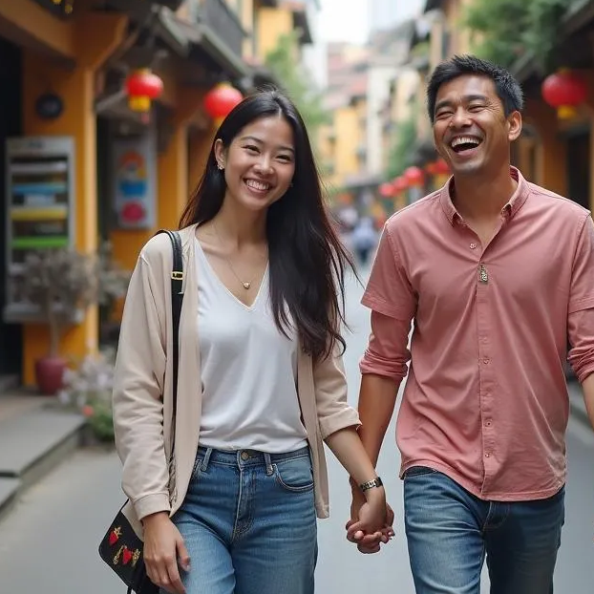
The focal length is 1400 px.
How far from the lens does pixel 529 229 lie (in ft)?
12.5

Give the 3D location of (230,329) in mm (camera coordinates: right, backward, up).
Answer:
(-163, -3441, -81)

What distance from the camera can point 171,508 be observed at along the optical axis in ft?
10.9

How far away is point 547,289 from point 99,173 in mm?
14769

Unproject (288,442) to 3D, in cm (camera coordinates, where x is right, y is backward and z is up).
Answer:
(-2, -348, -36)

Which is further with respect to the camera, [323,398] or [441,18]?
[441,18]

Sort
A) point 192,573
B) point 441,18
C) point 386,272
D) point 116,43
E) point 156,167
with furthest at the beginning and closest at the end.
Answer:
point 441,18
point 156,167
point 116,43
point 386,272
point 192,573

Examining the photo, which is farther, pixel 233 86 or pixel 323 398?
pixel 233 86

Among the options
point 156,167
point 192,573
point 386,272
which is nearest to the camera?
point 192,573

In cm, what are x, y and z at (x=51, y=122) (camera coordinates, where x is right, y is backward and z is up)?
(-232, -1330, 165)

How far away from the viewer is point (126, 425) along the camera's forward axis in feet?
11.0

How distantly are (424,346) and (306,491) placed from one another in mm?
595

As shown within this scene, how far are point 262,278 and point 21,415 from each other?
811 cm

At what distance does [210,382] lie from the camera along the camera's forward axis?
3413 mm

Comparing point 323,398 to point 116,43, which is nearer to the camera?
point 323,398

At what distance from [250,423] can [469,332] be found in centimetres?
68

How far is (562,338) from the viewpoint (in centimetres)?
378

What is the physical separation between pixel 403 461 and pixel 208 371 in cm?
72

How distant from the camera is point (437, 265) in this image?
3798 mm

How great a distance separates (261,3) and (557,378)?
3202 cm

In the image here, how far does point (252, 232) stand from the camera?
12.1ft

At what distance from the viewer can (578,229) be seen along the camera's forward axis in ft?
12.5

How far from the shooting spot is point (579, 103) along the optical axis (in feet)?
55.3
